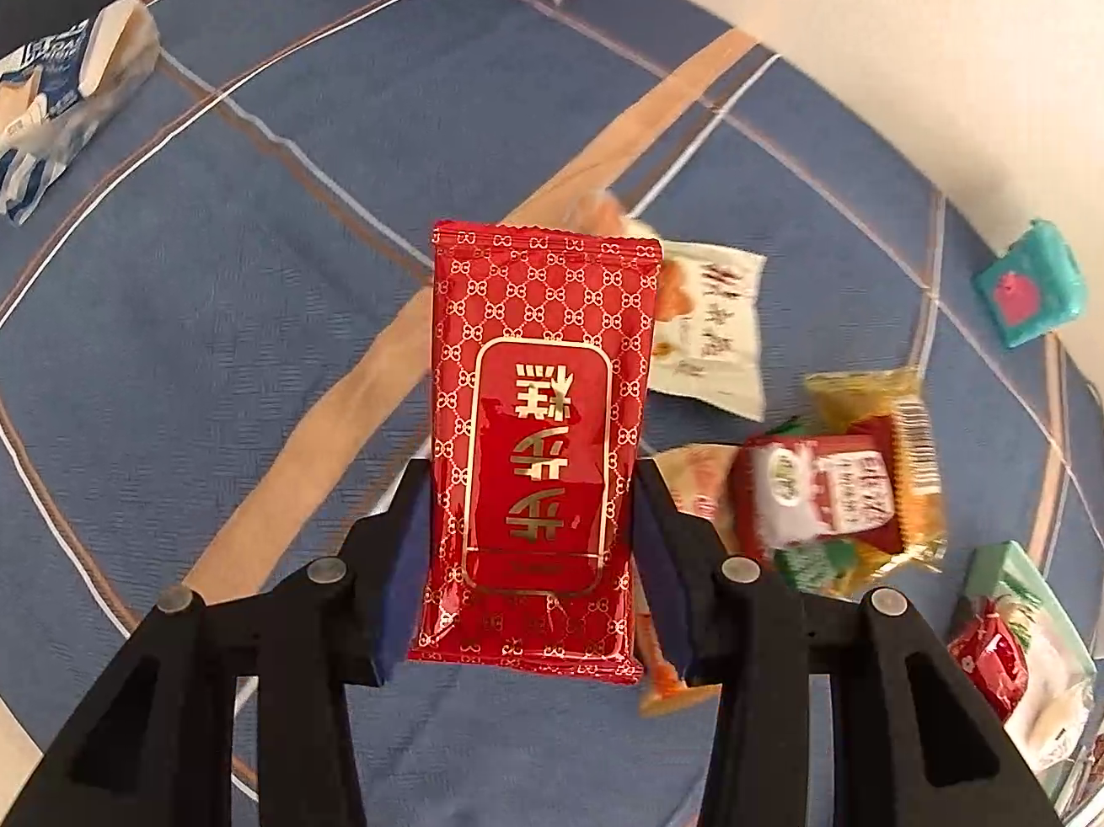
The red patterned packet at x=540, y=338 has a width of 4.6cm.
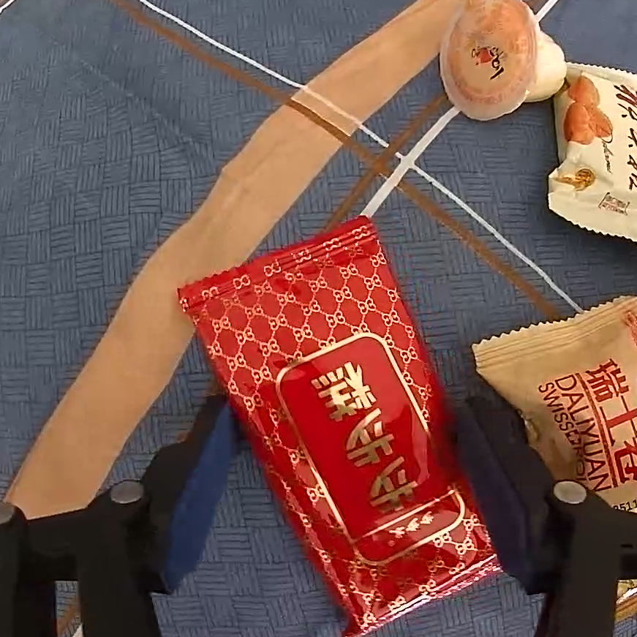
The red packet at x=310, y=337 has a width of 5.0cm.
